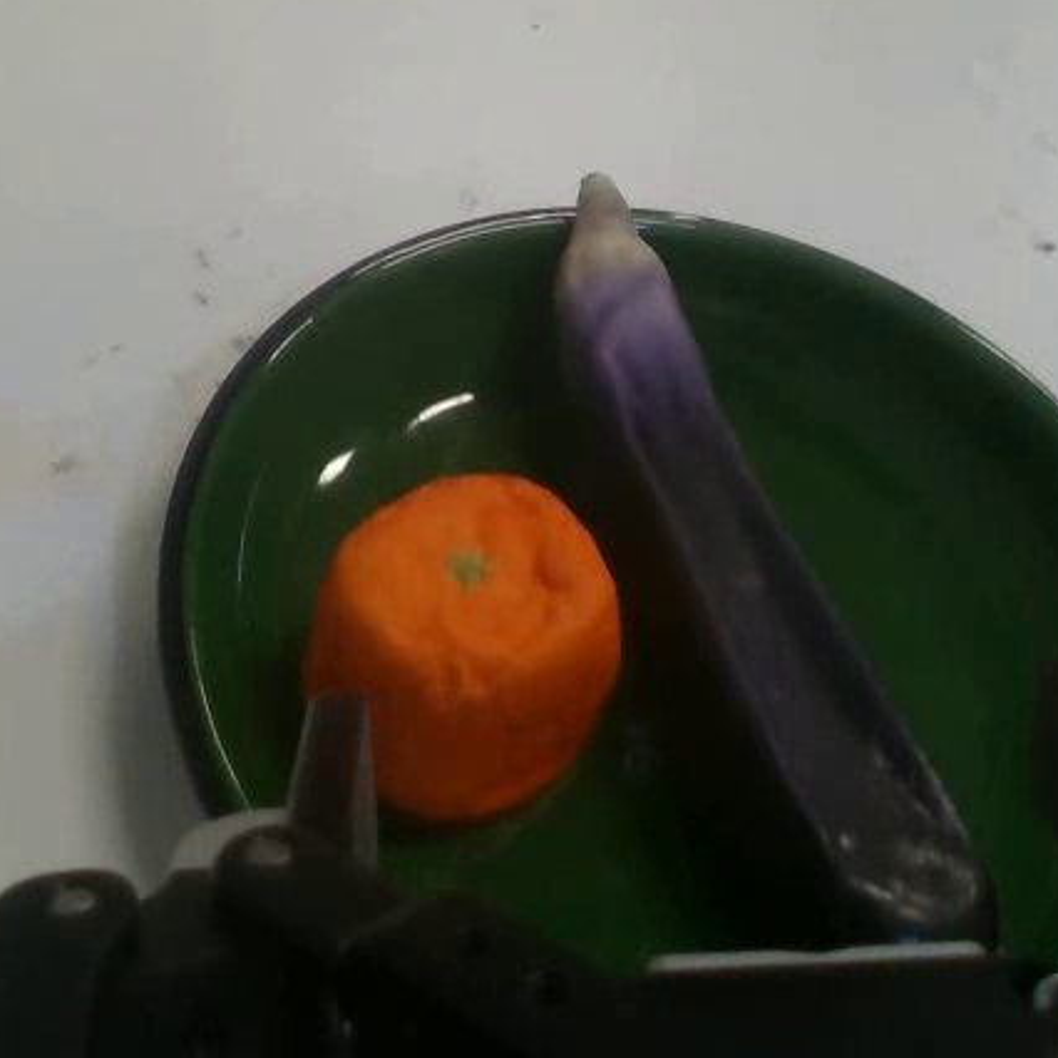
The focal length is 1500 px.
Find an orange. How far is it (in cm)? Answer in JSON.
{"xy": [468, 644], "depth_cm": 27.8}
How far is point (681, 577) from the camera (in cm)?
30.9
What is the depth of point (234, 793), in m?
0.275
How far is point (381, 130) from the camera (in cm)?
43.2
